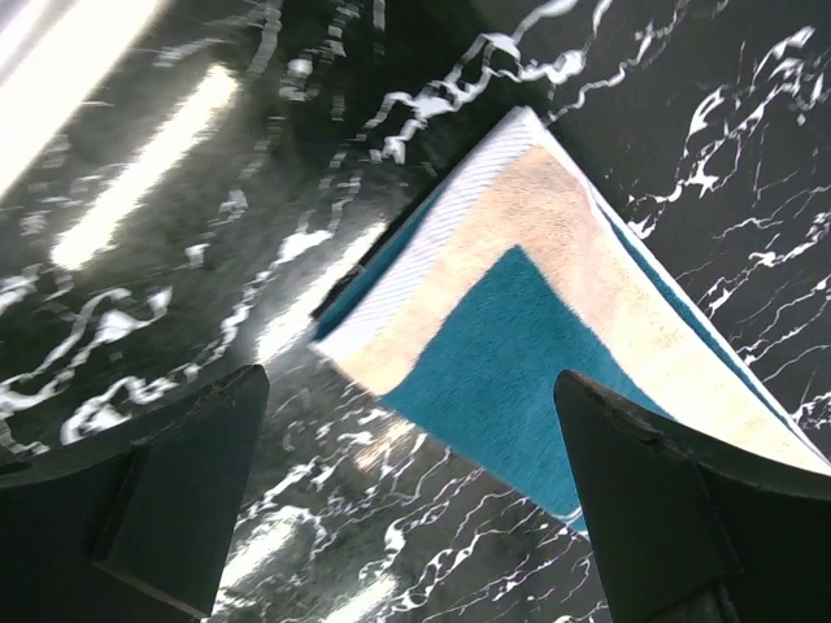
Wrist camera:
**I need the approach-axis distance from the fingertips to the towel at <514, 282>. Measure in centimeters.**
about 12.0cm

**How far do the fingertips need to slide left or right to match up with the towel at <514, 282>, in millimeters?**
56mm right

